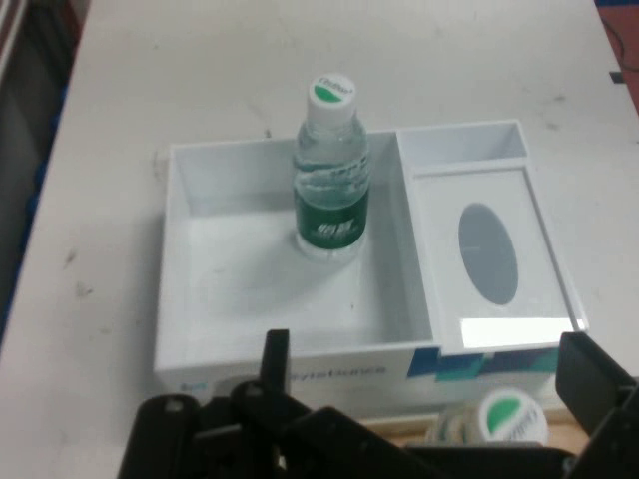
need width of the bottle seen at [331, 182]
56 mm
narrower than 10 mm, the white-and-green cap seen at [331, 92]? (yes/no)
No
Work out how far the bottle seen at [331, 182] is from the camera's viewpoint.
440 mm
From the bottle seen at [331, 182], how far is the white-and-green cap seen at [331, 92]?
69 mm
